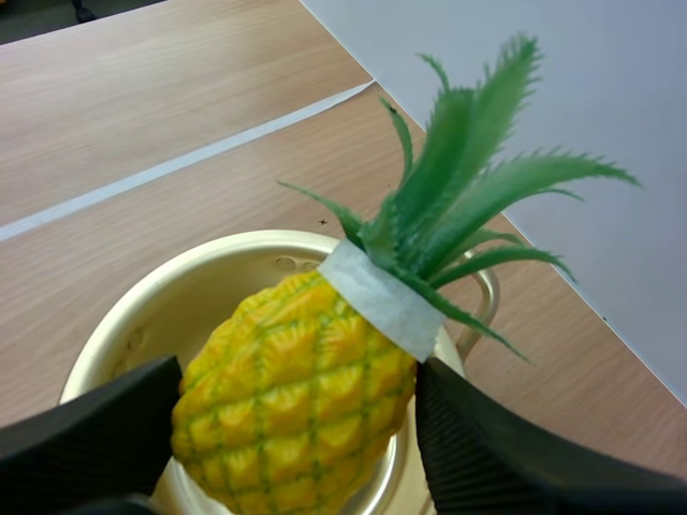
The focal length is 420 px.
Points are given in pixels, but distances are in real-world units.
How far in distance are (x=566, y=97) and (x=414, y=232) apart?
17.3cm

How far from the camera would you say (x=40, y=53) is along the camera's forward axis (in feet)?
1.24

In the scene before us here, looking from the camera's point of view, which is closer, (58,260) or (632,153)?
(632,153)

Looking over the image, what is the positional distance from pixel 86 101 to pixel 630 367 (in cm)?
45.4

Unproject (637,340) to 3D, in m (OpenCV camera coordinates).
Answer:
(0.177, 0.048, 0.251)

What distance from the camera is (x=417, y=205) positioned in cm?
9.6

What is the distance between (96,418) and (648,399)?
282 millimetres

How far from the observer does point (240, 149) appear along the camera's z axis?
1.082 feet

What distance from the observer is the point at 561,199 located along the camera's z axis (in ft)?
0.83

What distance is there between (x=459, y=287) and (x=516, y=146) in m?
0.10

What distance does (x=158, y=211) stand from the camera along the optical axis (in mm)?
298

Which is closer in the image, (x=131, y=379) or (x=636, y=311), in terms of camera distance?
(x=131, y=379)

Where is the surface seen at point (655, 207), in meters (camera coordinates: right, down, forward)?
(0.151, -0.027, 0.202)

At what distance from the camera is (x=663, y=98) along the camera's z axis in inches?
6.90

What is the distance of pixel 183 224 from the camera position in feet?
0.96

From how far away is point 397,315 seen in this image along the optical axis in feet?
0.33

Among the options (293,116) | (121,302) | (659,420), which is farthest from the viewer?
(293,116)

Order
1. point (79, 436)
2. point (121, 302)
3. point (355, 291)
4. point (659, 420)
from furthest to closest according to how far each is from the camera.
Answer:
1. point (659, 420)
2. point (121, 302)
3. point (355, 291)
4. point (79, 436)

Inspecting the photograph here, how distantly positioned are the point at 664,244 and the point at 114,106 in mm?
402

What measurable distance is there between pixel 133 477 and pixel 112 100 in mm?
357

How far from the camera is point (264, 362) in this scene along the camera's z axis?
0.09 metres

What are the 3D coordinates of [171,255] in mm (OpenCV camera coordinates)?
(-118, -4, 280)

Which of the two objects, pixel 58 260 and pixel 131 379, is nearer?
pixel 131 379
